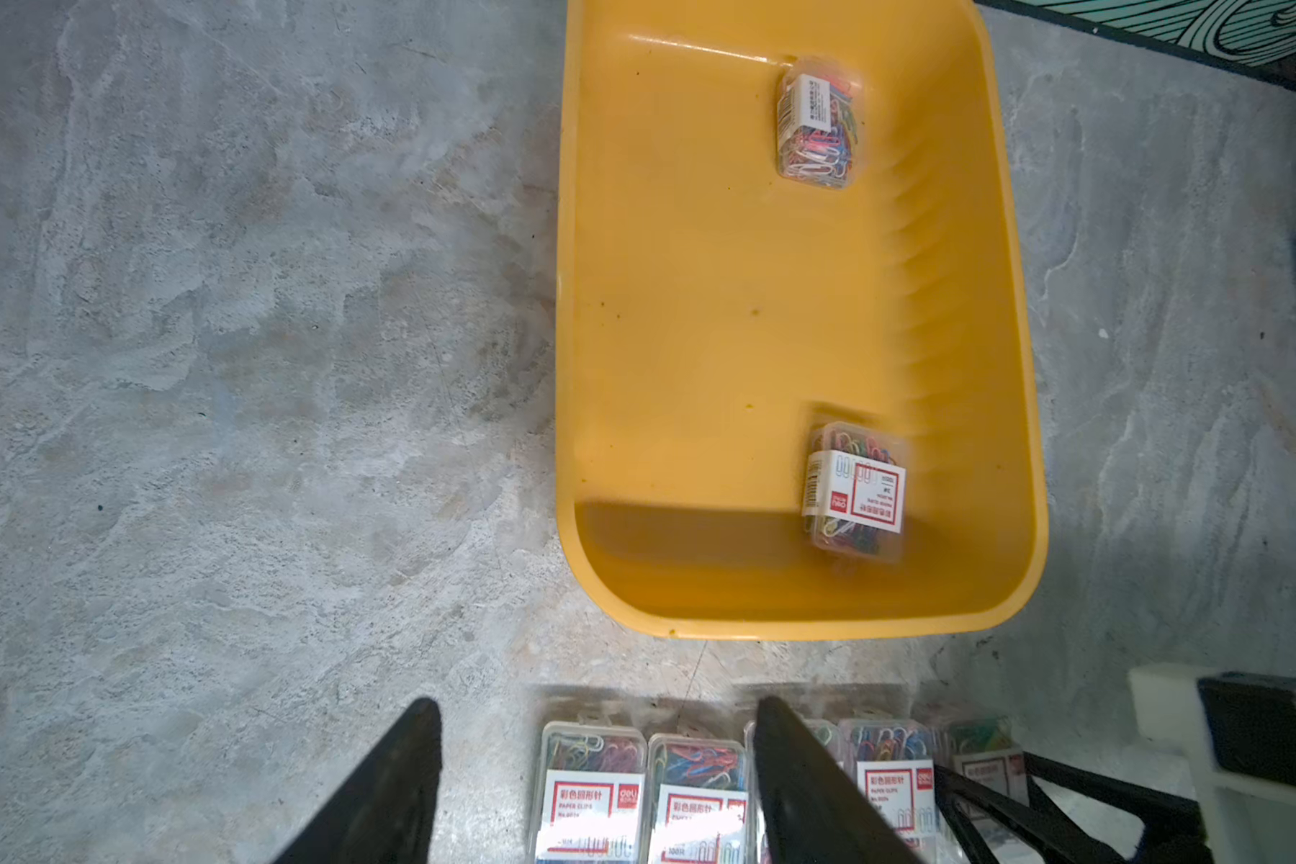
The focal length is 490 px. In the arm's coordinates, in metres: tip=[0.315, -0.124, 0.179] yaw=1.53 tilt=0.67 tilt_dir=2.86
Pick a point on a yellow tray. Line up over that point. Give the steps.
Yellow tray: at (760, 301)
Spot straight below the gripper: (537, 602)
Error right in the image: about 0.138 m
Error up in the image: about 0.170 m
Image right, in the arm's axes = (cos(yaw), sin(yaw)) = (cos(1.53), sin(1.53)) = (0.041, 0.999)
Image up, in the arm's axes = (-sin(yaw), cos(yaw)) = (-0.999, 0.041)
Move = error right * image right + error up * image up = 0.138 * (0.041, 0.999) + 0.170 * (-0.999, 0.041) = (-0.164, 0.145) m
Goal = tip + move = (0.315, -0.124) + (-0.164, 0.145) = (0.151, 0.021) m
Length of the move = sqrt((-0.164)^2 + 0.145^2) = 0.219 m
Lined up before the move (within 0.02 m)? 0.219 >= 0.02, so no
